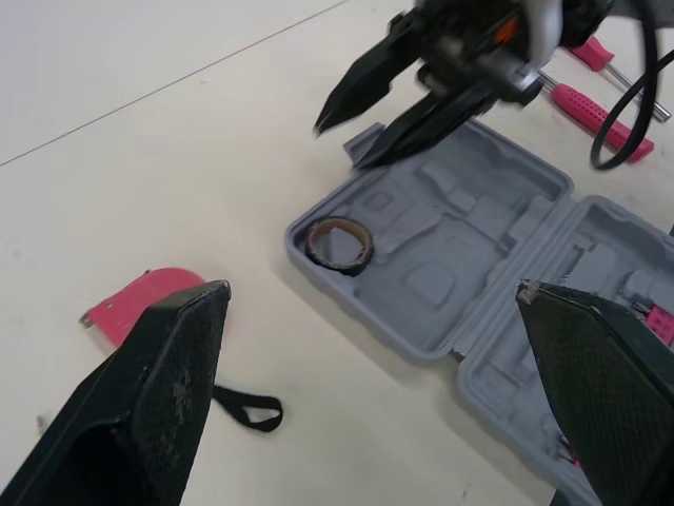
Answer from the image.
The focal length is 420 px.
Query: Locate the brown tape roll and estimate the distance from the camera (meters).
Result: (339,242), 0.262 m
